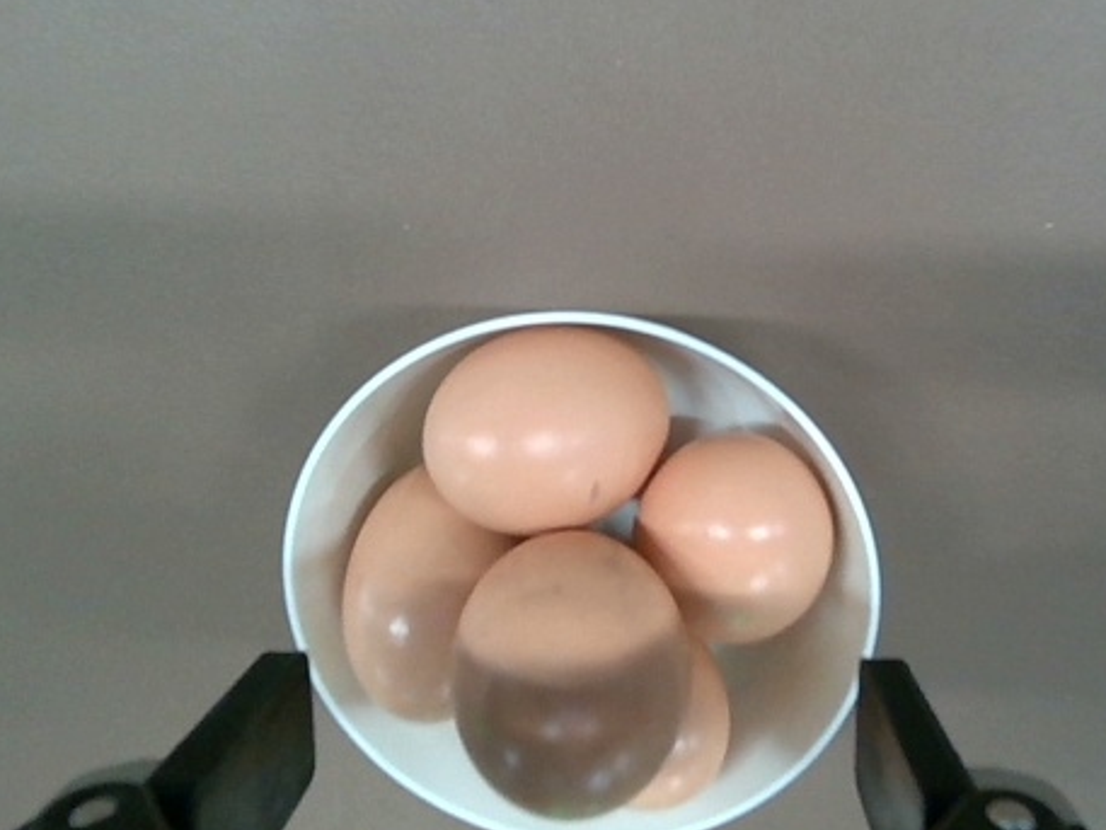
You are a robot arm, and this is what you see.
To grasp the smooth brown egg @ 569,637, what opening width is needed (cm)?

4

